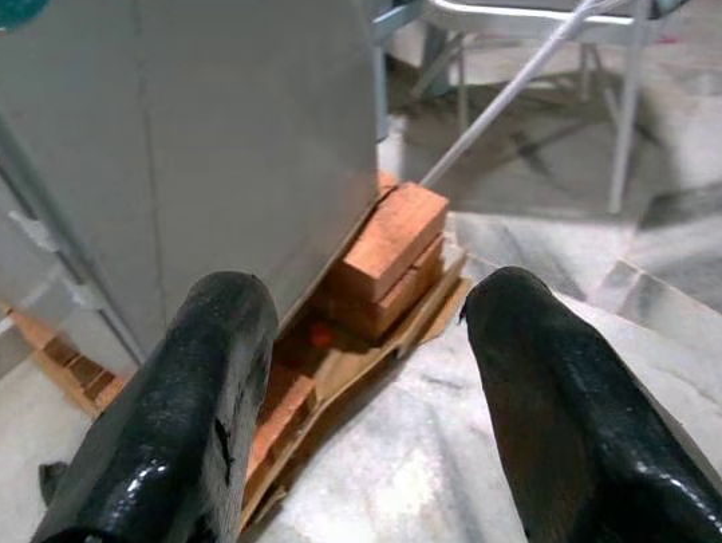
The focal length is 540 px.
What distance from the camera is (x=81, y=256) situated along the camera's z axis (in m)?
0.400

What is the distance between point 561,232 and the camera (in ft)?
3.495

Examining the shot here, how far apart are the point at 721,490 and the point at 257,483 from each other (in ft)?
2.371

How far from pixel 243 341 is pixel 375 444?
778 millimetres

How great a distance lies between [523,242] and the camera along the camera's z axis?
3.453 feet

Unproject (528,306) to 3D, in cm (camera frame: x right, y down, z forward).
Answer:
(2.6, 0.5, 8.5)

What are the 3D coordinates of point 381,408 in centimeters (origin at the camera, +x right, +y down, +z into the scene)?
(3.1, 21.3, 85.0)

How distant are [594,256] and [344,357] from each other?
20.10 inches

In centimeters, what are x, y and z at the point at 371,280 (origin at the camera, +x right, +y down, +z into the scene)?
(1.5, 1.3, 78.4)

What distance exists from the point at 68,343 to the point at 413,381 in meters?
0.508

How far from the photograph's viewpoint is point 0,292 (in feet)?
2.418

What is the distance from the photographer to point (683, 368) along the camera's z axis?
2.909ft

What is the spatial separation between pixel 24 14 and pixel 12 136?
0.071 m

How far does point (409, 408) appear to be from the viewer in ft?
2.787

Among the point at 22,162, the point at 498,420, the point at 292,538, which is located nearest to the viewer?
the point at 498,420

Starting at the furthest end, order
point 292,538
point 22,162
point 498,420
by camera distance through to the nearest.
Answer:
point 292,538 → point 22,162 → point 498,420

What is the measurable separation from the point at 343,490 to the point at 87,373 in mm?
394

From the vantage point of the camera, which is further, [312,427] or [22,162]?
[312,427]

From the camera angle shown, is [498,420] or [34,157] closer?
[498,420]

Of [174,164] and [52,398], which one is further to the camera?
[52,398]

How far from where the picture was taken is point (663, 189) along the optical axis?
1136 millimetres

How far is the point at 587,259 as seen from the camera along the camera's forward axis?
1.023 m

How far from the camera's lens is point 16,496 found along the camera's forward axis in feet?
2.551
